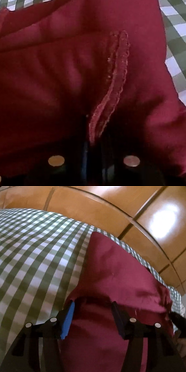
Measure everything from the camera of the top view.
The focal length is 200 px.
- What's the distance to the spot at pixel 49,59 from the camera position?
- 14.2cm
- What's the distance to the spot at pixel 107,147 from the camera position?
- 9.2cm
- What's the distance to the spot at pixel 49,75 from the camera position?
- 13.9cm
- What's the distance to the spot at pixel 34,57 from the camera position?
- 14.7cm
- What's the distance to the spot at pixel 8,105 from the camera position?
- 13.9cm
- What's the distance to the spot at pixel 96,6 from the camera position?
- 14.7cm
